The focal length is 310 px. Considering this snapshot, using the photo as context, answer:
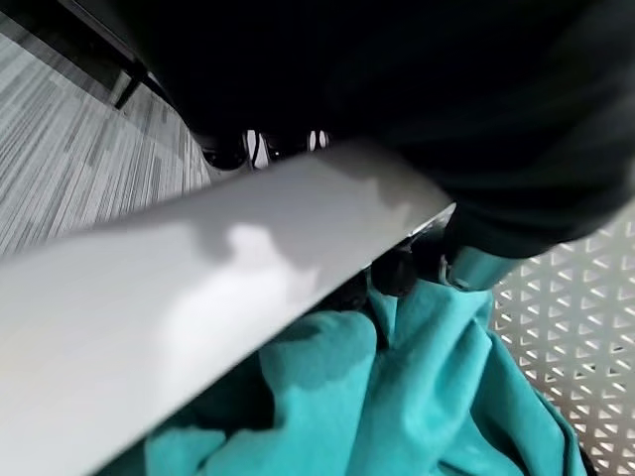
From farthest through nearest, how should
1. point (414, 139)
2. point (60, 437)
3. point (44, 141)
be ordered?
point (44, 141), point (414, 139), point (60, 437)

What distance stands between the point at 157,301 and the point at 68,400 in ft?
0.050

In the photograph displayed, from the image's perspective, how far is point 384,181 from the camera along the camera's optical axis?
69 mm

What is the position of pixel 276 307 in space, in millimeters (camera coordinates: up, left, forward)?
(-9, 8, 54)

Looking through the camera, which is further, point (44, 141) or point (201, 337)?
point (44, 141)

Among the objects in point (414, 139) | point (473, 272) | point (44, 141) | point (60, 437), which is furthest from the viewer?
point (44, 141)

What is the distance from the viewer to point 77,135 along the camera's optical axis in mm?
901

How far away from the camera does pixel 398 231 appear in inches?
2.75

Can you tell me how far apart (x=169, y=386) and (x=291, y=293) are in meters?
0.023

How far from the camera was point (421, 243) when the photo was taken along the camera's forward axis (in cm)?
10.1

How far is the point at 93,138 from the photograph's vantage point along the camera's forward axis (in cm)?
94.3

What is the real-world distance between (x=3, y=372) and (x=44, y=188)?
3.178 feet

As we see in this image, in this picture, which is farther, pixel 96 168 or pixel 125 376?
pixel 96 168

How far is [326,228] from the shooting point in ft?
0.201

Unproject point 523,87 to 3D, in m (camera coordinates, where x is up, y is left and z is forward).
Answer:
(0.024, -0.028, 0.044)

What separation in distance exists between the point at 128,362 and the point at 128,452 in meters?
0.060

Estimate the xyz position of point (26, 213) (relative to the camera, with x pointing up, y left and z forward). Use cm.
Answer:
(9.6, 66.0, 68.5)

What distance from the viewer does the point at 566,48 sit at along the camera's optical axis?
39mm

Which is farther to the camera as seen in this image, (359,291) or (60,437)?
(359,291)

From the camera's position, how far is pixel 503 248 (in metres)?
0.079

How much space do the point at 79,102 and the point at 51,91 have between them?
0.258 feet

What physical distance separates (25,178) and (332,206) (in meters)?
0.974

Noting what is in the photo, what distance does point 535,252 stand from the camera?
77 mm
